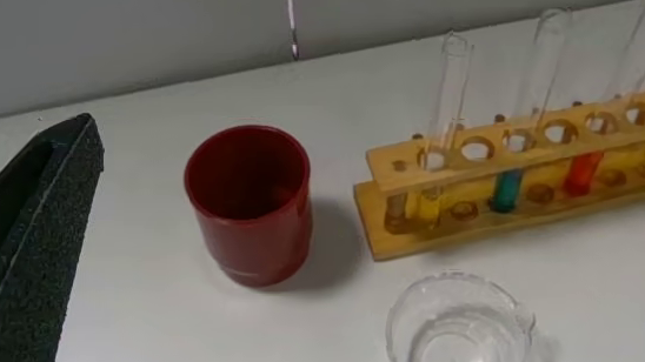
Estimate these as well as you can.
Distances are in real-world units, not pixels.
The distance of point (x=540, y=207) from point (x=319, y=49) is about 25.6 cm.
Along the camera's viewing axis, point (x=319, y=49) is 69.4 cm out.
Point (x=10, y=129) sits 65.1 cm from the camera.
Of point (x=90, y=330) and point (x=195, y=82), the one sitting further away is point (x=195, y=82).
